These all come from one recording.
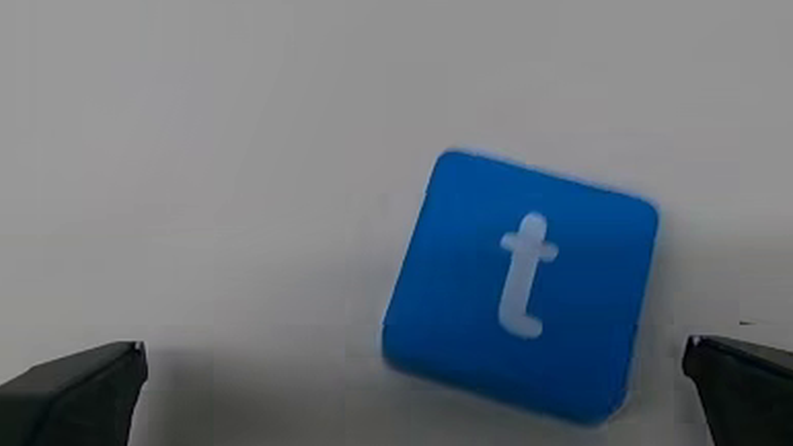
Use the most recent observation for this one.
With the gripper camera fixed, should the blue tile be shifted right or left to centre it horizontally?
Left
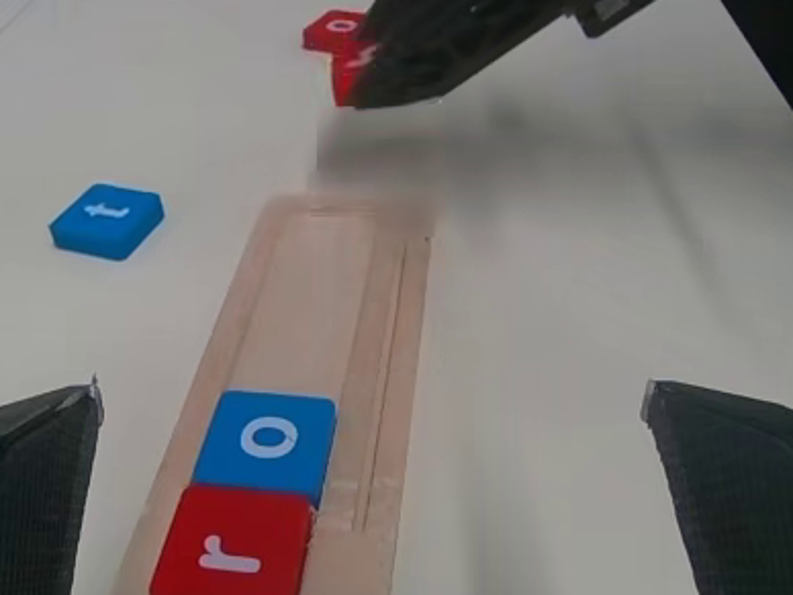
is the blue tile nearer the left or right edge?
Left
